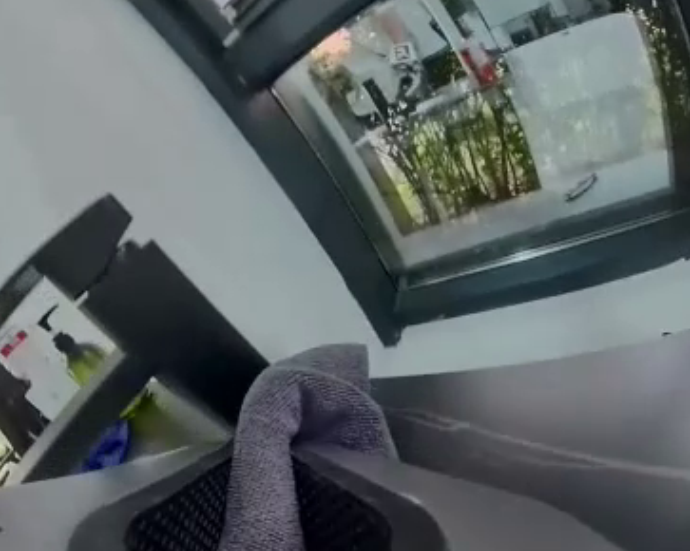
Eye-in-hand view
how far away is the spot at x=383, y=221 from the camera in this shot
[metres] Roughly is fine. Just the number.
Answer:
0.71
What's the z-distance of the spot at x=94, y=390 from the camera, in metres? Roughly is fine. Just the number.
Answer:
0.08
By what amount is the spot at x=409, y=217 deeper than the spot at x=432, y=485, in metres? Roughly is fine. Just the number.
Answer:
0.62
